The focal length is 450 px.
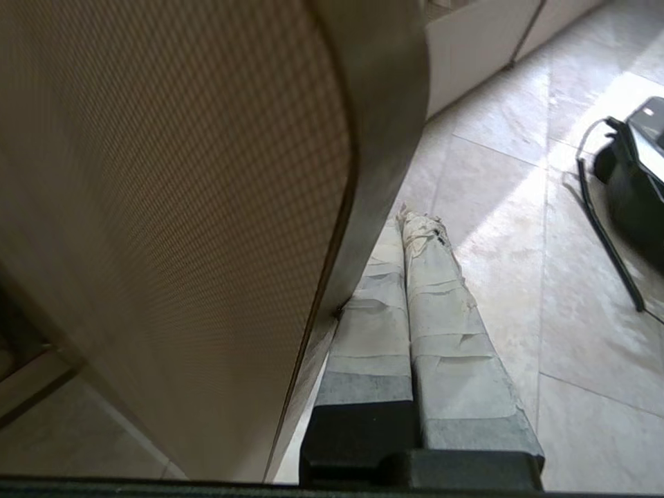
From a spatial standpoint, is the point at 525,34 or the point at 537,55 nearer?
the point at 525,34

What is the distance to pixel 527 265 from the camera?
45.74 inches

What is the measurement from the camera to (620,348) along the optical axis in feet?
3.401

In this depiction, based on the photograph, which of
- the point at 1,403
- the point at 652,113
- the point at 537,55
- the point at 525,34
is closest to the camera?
the point at 1,403

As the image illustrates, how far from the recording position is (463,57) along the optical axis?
119.0 centimetres

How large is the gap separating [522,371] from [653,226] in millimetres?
518

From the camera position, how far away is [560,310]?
3.568 ft

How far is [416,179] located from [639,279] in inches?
26.50

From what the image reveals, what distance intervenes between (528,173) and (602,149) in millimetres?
218

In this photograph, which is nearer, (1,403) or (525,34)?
(1,403)

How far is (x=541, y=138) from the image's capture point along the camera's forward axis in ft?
4.832

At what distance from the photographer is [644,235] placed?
3.631 feet

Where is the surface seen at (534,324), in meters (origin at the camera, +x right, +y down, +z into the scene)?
(0.501, 0.186, 1.061)

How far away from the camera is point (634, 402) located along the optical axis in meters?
0.960

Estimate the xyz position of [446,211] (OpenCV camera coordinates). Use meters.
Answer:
(0.326, -0.106, 1.241)

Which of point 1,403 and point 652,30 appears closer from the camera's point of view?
point 1,403

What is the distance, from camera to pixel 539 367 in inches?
39.06

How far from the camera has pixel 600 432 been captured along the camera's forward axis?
910mm

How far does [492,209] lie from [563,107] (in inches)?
25.86

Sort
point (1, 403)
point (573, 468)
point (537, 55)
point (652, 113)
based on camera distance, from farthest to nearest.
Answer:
point (537, 55)
point (652, 113)
point (573, 468)
point (1, 403)

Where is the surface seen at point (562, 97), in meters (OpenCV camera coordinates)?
(0.877, -0.577, 1.620)

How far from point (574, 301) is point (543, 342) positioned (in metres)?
0.168

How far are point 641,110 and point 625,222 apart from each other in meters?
0.303
